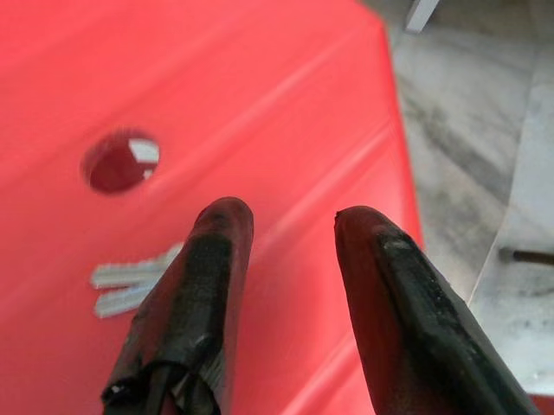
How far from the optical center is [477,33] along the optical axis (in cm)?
84.3

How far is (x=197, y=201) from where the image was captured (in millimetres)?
145

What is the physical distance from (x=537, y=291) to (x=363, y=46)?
653 mm

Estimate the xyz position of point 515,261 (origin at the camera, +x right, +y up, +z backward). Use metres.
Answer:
(0.442, -0.111, -0.635)

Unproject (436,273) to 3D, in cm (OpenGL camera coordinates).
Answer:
(3.0, -1.3, -6.4)

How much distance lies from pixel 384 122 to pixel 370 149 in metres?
0.018

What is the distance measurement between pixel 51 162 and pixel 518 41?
1.044 metres

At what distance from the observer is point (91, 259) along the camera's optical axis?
133mm

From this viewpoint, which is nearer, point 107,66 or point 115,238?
point 115,238

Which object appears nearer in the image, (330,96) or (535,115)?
(330,96)

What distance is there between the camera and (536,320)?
0.600 m

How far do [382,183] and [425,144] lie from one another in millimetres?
622

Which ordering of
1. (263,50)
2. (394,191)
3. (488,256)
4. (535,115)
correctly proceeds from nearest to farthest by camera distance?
(394,191)
(263,50)
(488,256)
(535,115)

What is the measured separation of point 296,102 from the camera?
167 millimetres

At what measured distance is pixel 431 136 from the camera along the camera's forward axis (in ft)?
2.356

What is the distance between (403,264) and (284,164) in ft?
0.311

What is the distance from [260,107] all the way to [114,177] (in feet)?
0.235

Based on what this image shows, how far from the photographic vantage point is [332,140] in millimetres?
160

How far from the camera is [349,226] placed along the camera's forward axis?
3.51 inches

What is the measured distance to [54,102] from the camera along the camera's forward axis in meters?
0.158

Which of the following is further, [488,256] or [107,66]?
[488,256]

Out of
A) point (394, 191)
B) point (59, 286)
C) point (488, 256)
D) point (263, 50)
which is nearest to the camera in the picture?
point (59, 286)

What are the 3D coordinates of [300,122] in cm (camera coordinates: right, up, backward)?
(1.2, 3.7, -16.2)
